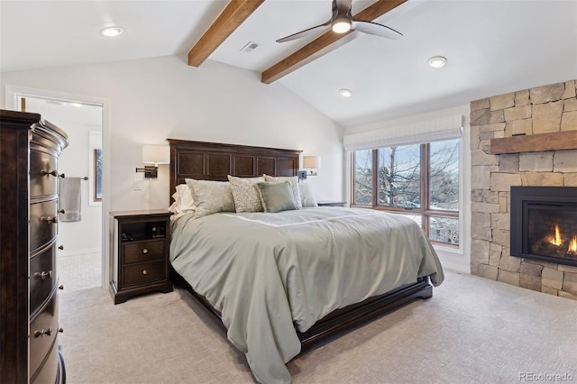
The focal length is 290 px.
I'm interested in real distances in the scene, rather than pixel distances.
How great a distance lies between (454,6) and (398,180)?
2730mm

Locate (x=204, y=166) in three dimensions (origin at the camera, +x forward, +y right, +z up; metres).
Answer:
(3.91, -1.14, 0.35)

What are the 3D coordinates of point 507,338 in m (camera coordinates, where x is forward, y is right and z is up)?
(2.19, 1.65, -1.11)

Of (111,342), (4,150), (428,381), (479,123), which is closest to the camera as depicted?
(4,150)

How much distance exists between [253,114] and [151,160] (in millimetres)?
1722

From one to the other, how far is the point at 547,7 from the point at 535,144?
1.34 metres

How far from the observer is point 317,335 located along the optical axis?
2062mm

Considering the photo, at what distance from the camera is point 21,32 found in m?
2.17

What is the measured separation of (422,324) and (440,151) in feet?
9.21

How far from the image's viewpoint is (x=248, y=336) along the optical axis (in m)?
1.75

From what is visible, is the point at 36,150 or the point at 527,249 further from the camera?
the point at 527,249

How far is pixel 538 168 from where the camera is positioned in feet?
10.5

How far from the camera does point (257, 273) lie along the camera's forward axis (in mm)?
1836

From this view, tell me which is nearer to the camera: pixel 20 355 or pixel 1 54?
pixel 20 355

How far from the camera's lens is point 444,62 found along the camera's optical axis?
3324mm

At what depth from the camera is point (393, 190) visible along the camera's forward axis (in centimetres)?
498

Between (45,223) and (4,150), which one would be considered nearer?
(4,150)

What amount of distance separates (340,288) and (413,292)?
3.76 ft

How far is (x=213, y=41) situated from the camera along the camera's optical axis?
3.02m

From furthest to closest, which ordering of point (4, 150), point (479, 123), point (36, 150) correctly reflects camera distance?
1. point (479, 123)
2. point (36, 150)
3. point (4, 150)

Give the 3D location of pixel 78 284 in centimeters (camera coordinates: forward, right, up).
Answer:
(338, -244, -108)

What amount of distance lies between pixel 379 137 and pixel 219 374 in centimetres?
414

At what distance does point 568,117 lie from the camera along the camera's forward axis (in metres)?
3.00
